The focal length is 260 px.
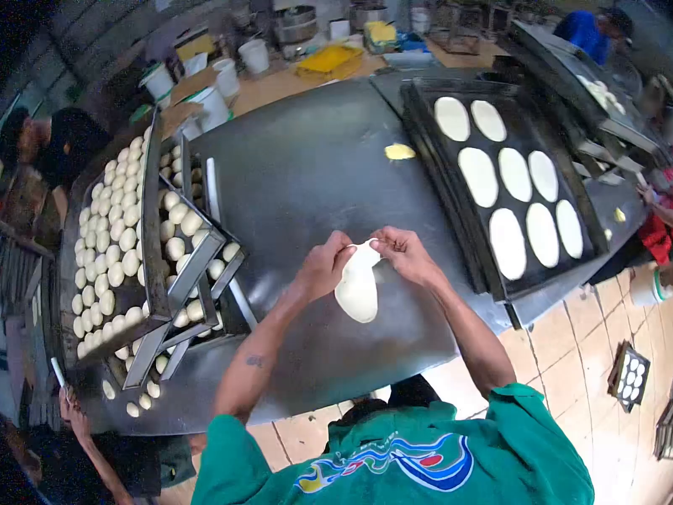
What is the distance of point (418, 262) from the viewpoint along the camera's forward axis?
0.404m

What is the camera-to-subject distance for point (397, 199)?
63.9cm

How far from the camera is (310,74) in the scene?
6.351ft

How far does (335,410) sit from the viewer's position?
1.198 m

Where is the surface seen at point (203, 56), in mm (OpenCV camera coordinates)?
(-1366, -1926, 1754)

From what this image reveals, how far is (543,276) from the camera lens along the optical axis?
462 mm

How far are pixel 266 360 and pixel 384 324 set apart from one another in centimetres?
27.7

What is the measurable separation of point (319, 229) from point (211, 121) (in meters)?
1.202

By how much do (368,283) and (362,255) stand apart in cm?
6.7

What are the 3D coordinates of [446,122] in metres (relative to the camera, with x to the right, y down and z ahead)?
(0.280, -0.346, 0.571)

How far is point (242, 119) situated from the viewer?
889 millimetres

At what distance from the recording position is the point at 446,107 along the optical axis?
0.581m

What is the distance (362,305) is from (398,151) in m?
0.438

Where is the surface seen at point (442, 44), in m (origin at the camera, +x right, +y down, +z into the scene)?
(1.090, -2.337, 1.990)

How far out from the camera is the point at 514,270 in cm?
46.5

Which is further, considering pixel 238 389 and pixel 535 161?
pixel 535 161

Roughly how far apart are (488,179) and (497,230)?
12.7 centimetres

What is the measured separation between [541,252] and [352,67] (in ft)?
7.401

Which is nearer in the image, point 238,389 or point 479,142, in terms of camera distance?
point 238,389

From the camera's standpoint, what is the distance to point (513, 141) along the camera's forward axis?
0.551m
